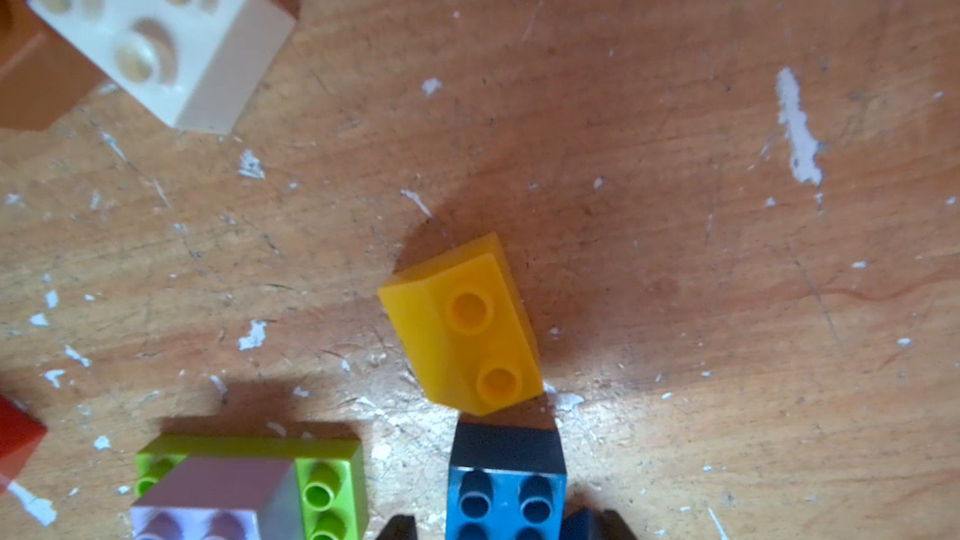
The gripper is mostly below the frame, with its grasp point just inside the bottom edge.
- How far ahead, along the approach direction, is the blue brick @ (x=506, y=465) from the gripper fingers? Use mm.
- 16 mm
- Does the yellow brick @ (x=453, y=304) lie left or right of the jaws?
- Left
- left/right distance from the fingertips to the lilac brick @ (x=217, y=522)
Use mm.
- 72 mm to the left
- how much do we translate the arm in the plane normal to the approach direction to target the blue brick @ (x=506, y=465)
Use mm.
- 0 mm to the left; 4 mm up
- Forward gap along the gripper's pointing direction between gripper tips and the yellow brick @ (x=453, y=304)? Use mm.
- 11 mm
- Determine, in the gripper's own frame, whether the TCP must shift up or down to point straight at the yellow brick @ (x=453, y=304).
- Up
